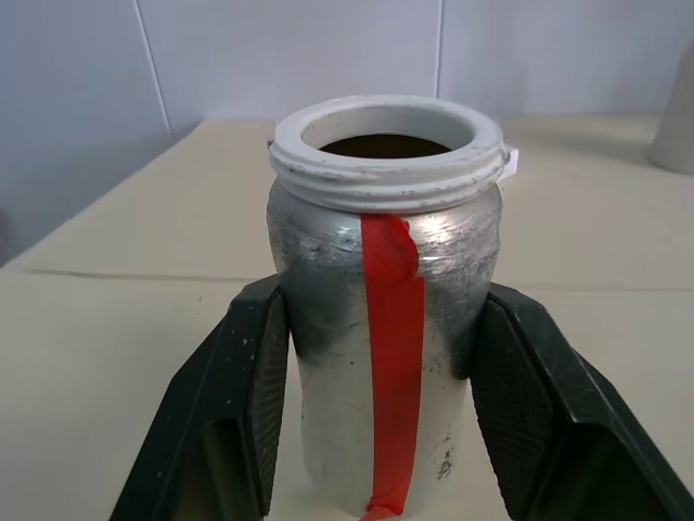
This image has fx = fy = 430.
How far from the camera would you say point (258,469) is? Answer: Roughly 2.5 inches from the viewpoint.
Could you estimate how far point (433,27) is from the camera? Answer: The depth is 20.3 inches.
Looking at this photo, would you say point (381,446) is nearer to the camera than point (436,24)? Answer: yes
depth of point (455,445) relative to point (359,301), how much more Answer: Point (455,445) is farther by 1.2 inches.
Say how far point (433,27) is from point (436,24). Answer: The distance is about 0.2 inches.
